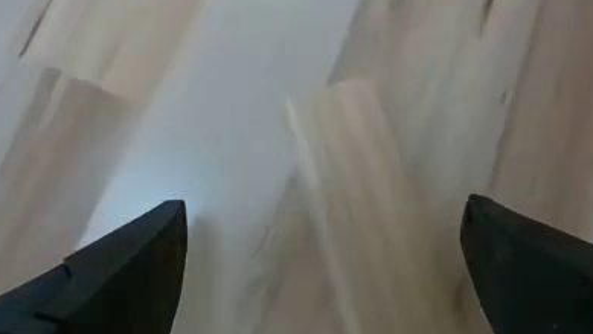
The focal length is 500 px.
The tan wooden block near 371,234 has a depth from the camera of 6 inches.
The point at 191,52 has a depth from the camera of 6 inches.
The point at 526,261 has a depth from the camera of 3 inches.
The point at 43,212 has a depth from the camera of 5 inches.
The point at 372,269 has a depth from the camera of 5 inches.
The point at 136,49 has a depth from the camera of 5 inches.
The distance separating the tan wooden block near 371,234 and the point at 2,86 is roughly 4 inches.
